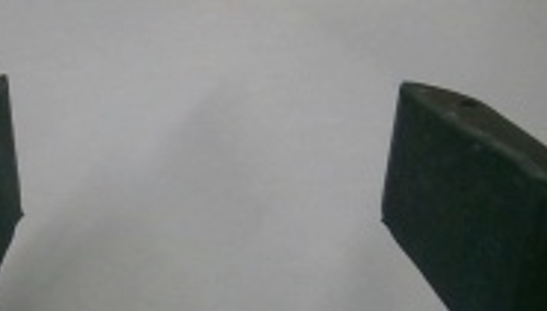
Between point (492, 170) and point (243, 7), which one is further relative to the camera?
point (243, 7)

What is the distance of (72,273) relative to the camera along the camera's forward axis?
123 mm

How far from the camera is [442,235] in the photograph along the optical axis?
0.325 ft

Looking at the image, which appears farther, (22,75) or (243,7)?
(243,7)

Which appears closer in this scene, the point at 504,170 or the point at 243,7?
the point at 504,170

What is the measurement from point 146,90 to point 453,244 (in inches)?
3.18

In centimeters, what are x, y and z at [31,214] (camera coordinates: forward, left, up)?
(12.6, 5.0, -1.2)

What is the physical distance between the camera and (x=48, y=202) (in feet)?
0.420

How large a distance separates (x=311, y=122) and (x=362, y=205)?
2.3cm

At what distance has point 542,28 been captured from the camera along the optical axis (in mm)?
202

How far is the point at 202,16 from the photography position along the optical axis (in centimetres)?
16.5

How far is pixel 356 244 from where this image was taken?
0.147 metres

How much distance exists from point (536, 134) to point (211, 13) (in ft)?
0.295

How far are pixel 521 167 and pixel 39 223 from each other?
0.290ft

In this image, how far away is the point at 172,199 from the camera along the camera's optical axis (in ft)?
0.451

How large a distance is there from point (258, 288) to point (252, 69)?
5.6 centimetres

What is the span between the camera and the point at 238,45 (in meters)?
0.163

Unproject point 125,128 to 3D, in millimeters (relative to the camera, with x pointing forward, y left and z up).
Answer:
(142, 34, 6)

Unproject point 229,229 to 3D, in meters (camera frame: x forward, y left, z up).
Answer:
(0.139, 0.010, -0.016)

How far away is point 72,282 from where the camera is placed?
0.400 feet

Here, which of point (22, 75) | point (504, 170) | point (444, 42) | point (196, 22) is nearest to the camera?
point (504, 170)

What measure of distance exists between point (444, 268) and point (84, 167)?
7.6 centimetres

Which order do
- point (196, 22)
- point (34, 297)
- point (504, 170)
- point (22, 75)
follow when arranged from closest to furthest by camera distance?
1. point (504, 170)
2. point (34, 297)
3. point (22, 75)
4. point (196, 22)
